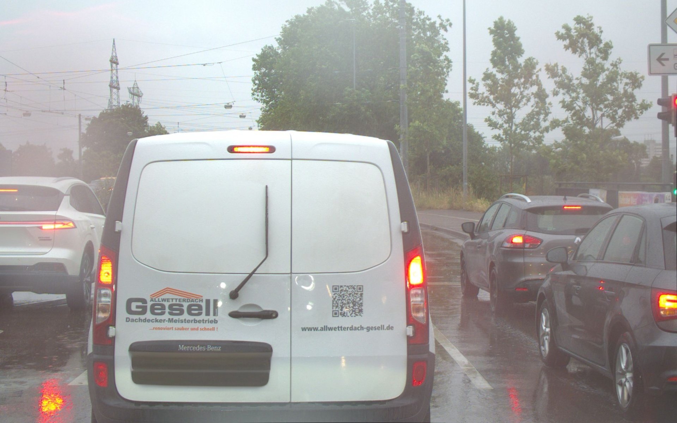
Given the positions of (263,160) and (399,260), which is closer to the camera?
(399,260)

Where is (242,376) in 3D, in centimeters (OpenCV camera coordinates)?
(-44, 79, 571)

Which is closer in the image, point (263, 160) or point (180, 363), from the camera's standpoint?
point (180, 363)

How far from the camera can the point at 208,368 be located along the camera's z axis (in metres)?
5.78

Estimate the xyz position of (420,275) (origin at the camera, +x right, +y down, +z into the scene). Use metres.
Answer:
(0.41, 0.33, 5.86)

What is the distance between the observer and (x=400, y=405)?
19.0ft

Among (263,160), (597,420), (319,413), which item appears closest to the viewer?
(319,413)

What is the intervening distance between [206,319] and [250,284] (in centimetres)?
26

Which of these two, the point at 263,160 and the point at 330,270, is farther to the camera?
the point at 263,160

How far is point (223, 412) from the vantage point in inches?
226

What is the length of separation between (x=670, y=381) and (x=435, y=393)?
7.18 ft

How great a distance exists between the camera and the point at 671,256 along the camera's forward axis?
293 inches

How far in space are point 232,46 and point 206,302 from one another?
4.00 ft

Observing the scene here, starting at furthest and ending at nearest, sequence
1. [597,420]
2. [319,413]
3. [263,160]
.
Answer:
[597,420]
[263,160]
[319,413]

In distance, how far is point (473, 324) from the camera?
580 cm

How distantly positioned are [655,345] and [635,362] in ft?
1.51

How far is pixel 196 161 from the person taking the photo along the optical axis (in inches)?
231

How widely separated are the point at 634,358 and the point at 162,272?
3434 mm

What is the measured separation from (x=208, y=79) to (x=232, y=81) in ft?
0.41

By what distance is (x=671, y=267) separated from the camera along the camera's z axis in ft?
24.6

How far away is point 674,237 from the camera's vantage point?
7.30 m

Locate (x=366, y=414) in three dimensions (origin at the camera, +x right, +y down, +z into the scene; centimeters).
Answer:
(14, 98, 574)

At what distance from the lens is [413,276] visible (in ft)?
20.7
